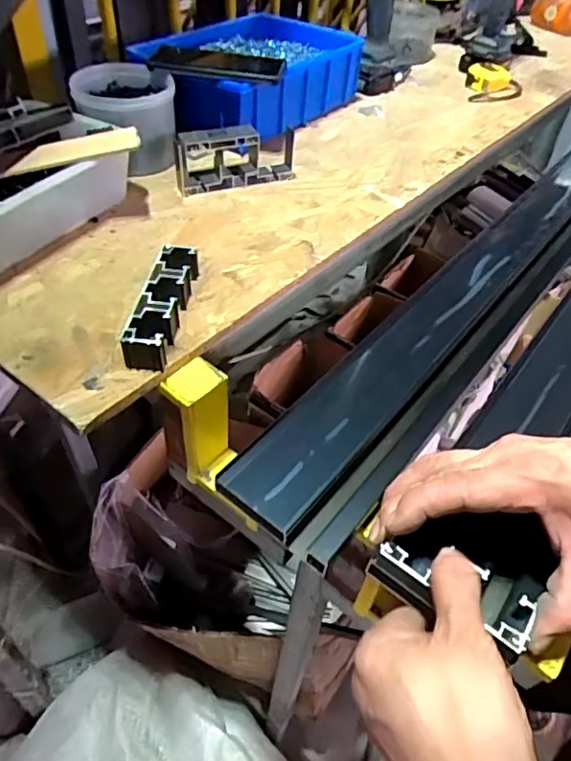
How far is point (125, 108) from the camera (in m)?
0.614
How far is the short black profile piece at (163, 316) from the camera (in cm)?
46.7
